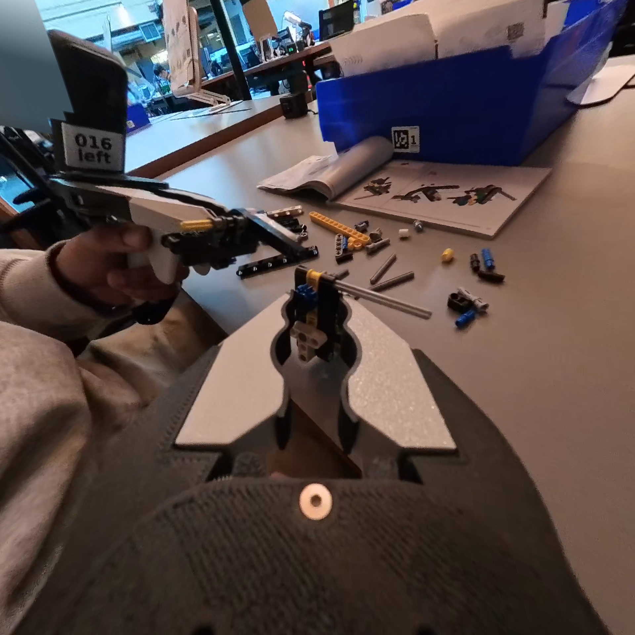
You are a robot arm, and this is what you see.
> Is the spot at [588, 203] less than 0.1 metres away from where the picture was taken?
no
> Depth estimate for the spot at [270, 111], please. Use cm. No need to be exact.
84 centimetres
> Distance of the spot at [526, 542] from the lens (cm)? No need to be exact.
5 centimetres
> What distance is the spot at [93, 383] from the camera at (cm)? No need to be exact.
20 centimetres
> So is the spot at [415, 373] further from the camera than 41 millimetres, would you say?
yes
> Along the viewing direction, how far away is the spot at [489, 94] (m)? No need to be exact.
0.25 metres
